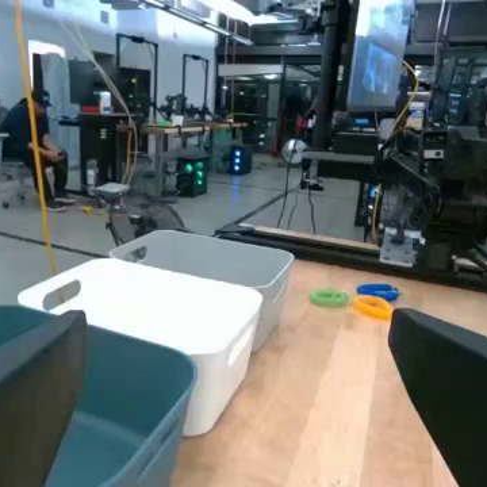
[INFO] end-effector offset to the teal bin near (123, 437): left: 64 millimetres / down: 192 millimetres / forward: 165 millimetres
[INFO] jaw tip to the white bin near (188, 313) distance: 345 millimetres
